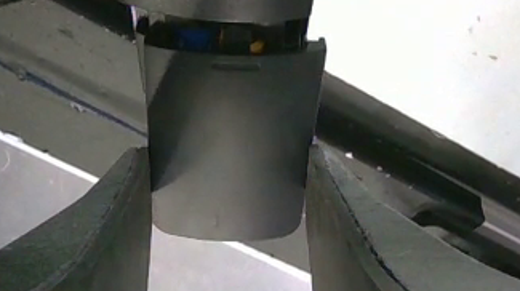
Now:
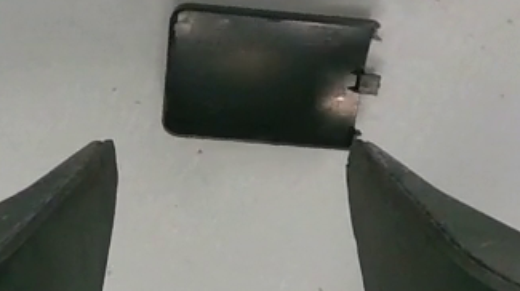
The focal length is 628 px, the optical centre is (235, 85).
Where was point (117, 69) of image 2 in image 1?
out of view
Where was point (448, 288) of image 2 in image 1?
on the gripper
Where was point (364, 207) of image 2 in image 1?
on the gripper
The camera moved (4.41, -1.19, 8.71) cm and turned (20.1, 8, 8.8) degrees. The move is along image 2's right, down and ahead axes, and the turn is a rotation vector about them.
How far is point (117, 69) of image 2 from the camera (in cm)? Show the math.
Same point in image 1: out of view, so can't triangulate
Depth by eye ~ 17.7 cm
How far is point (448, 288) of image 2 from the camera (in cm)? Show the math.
Same point in image 1: it moves with the camera, so can't triangulate
Depth by eye ~ 8.3 cm
